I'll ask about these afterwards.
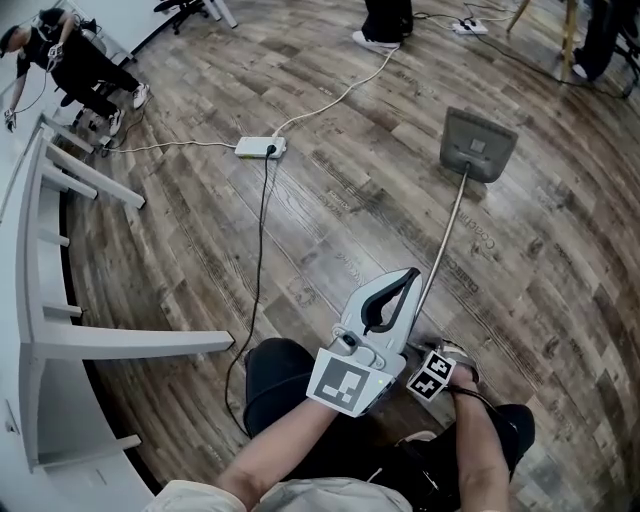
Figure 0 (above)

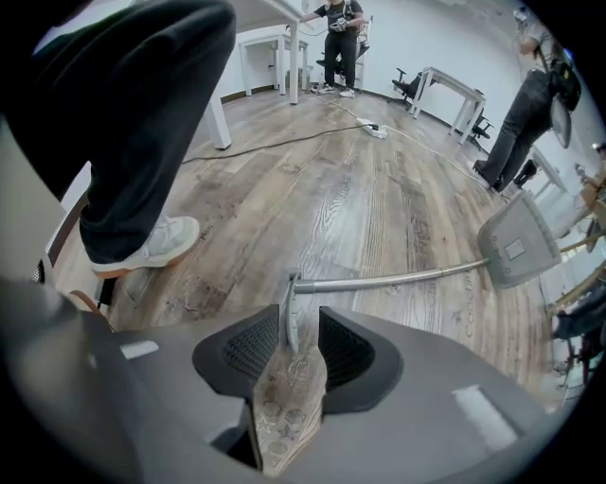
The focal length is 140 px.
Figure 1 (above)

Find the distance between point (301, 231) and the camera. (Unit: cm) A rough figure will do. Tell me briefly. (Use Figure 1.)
The depth is 29 cm.
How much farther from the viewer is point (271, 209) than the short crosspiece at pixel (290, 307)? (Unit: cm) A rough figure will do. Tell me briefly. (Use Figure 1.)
Point (271, 209) sits 11 cm further back.
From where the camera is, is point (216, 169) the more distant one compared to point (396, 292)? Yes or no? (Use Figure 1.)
yes
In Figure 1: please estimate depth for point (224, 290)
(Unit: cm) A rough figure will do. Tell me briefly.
Close to 22 cm.
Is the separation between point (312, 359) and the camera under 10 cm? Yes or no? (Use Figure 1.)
no
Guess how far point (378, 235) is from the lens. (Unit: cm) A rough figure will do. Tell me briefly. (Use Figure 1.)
It's about 28 cm away.
